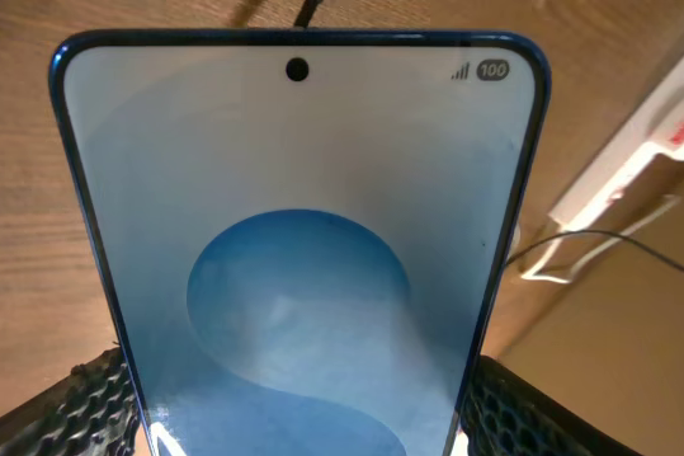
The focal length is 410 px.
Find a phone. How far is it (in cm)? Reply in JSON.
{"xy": [301, 159], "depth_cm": 6.5}
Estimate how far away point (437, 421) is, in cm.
9.2
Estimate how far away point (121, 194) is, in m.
0.068
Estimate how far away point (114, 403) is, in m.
0.083
